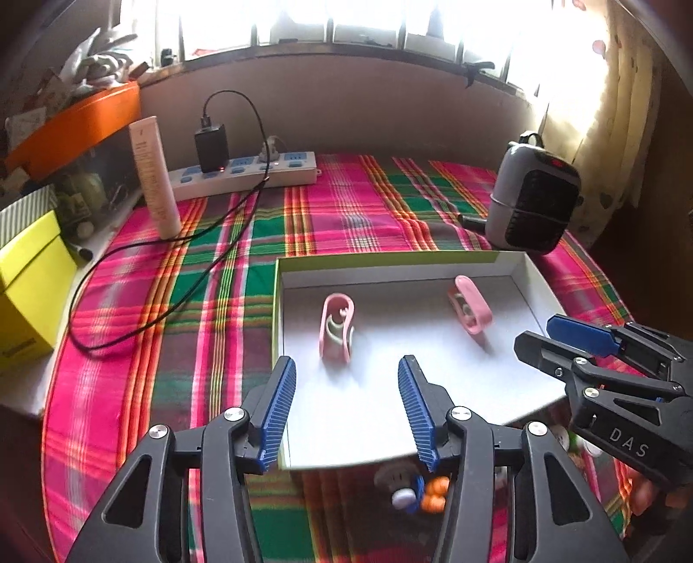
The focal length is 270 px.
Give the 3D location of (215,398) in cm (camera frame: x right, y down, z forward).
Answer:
(-8.9, 7.1, 15.6)

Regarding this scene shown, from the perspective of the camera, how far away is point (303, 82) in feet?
1.200

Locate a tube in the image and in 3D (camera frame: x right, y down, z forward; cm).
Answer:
(154, 178), at (-20.1, -12.2, 20.8)

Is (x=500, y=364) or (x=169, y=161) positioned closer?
(x=500, y=364)

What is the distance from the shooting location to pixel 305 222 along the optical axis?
283mm

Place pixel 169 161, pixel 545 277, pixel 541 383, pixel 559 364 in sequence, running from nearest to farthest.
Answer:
pixel 559 364, pixel 541 383, pixel 545 277, pixel 169 161

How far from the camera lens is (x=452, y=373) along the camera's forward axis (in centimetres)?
18.0

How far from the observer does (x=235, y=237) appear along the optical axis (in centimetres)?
26.2

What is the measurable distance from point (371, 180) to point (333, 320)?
0.867 feet

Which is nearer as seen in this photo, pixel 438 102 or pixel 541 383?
pixel 541 383

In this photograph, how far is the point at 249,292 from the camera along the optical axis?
8.54 inches

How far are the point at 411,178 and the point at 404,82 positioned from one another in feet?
0.741

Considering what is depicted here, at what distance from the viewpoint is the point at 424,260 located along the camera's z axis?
217mm

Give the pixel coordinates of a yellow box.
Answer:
(30, 286)

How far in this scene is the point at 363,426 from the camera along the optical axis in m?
0.153

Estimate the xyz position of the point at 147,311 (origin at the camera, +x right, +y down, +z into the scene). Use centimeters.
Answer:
(-18.0, 1.6, 19.4)

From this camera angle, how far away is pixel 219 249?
0.253 metres

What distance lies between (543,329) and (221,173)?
436 mm

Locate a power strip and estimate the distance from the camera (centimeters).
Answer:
[247, 173], 32.2 centimeters

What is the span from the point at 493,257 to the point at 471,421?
201 millimetres
